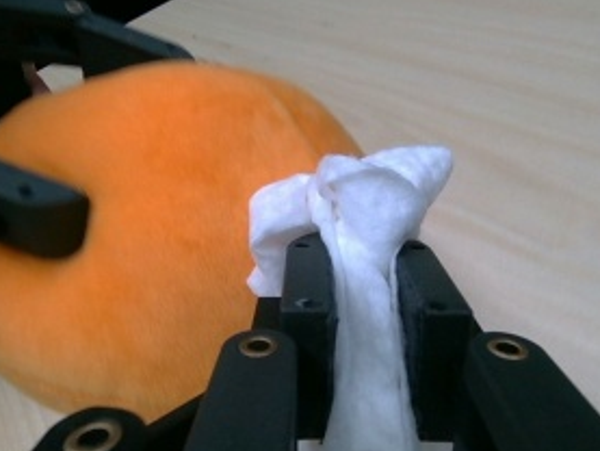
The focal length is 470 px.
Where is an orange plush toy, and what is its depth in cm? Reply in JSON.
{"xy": [102, 326], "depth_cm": 11.3}
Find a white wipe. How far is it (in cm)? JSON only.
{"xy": [360, 202], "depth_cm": 9.4}
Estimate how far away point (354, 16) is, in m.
0.357
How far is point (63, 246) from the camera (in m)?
0.114
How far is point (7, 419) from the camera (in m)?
0.174
